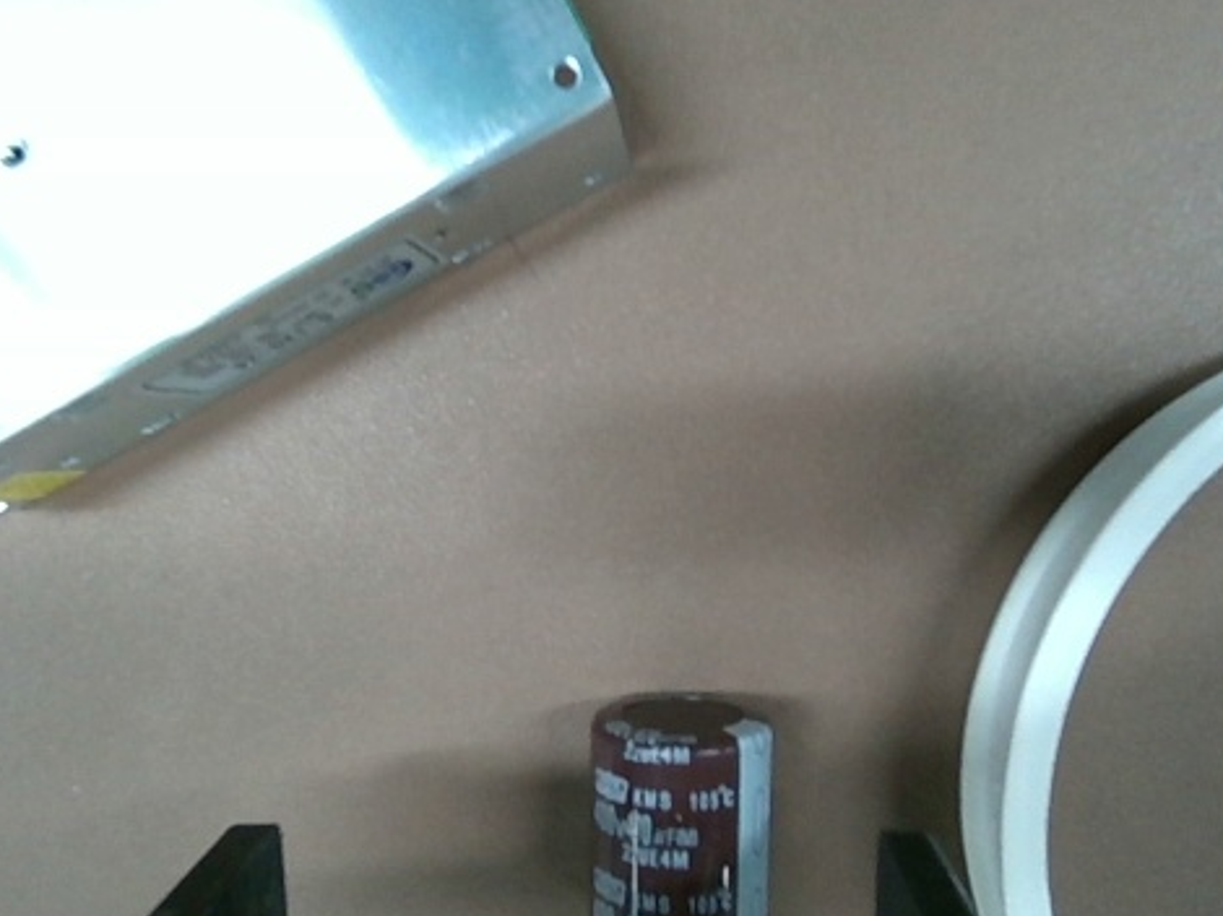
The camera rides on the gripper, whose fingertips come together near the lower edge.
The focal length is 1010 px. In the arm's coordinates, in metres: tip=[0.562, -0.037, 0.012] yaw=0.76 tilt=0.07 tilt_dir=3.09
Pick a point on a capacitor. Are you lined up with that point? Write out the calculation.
Capacitor: at (683, 854)
Going straight down, the gripper lands at: (579, 884)
Gap right in the picture ≈ 0.017 m
Gap up in the picture ≈ 0.008 m
Picture right, in the arm's axes = (cos(yaw), sin(yaw)) = (cos(0.76), sin(0.76)) = (0.725, 0.689)
Picture up, in the arm's axes = (-sin(yaw), cos(yaw)) = (-0.689, 0.725)
Move = gap right × picture right + gap up × picture up = 0.017 × (0.725, 0.689) + 0.008 × (-0.689, 0.725) = (0.007, 0.018) m
Goal = tip + move = (0.562, -0.037) + (0.007, 0.018) = (0.569, -0.019) m
Distance to move = √(0.007² + 0.018²) = 0.019 m
Lined up (within 0.02 m)? 0.019 < 0.02, so yes
